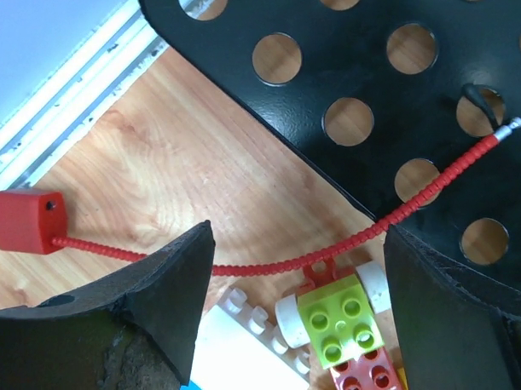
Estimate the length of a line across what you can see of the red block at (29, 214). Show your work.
Physical size ≈ 3.4 cm
Edge pixels: (29, 189), (29, 252)
Size in pixels = 252 - 189 = 63 px
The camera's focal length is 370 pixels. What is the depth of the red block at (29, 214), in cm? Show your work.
Depth = focal length × physical size / size in pixels = 370 × 3.4 / 63 = 20.0 cm
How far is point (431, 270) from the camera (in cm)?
9.8
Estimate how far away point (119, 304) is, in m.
0.073
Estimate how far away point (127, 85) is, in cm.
21.5
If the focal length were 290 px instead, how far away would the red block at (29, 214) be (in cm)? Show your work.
Depth = focal length × physical size / size in pixels = 290 × 3.4 / 63 = 15.7 cm
